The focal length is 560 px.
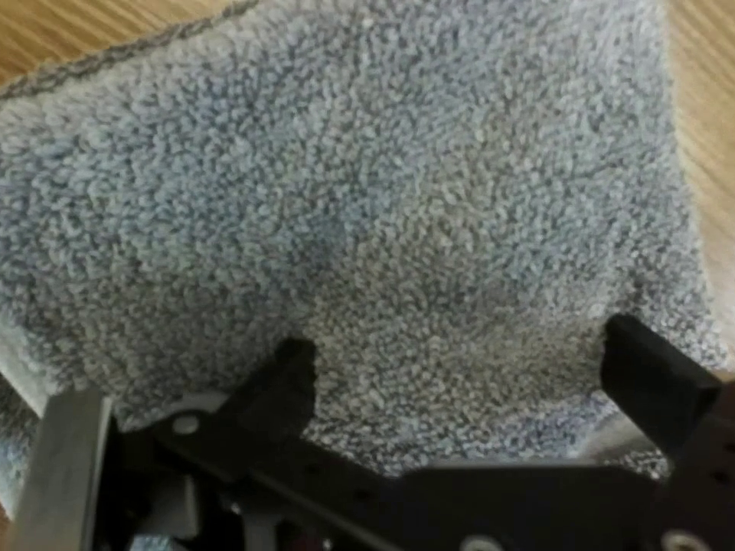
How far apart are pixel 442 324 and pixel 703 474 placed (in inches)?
3.10

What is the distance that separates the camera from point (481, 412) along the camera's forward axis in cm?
16.6

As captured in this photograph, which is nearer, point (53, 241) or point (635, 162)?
point (53, 241)

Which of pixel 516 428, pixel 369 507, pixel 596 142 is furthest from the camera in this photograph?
pixel 516 428

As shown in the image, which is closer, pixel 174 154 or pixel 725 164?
pixel 174 154

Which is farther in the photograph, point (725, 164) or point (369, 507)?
point (725, 164)

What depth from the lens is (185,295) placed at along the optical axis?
0.140m

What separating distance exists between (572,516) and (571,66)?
4.25 inches

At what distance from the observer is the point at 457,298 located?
0.154 metres

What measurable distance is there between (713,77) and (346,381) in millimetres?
141

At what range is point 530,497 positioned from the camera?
3.47 inches

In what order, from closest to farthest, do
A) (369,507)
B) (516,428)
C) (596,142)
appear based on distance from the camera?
(369,507) < (596,142) < (516,428)

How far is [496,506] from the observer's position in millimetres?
86

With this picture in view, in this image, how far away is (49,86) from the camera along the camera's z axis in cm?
12.3

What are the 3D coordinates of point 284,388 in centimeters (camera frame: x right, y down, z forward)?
(-1.9, 2.5, 12.5)

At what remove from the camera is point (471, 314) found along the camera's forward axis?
0.157m

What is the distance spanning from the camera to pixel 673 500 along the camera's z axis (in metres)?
0.077

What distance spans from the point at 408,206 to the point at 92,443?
0.090 meters

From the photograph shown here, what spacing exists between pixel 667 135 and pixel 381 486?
12.8cm

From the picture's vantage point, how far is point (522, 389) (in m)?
0.168

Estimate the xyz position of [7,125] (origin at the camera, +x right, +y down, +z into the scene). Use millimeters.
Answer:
(-77, -32, 119)

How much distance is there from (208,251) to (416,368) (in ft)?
0.214

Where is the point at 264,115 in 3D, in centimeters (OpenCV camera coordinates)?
(-2.4, -3.7, 12.9)
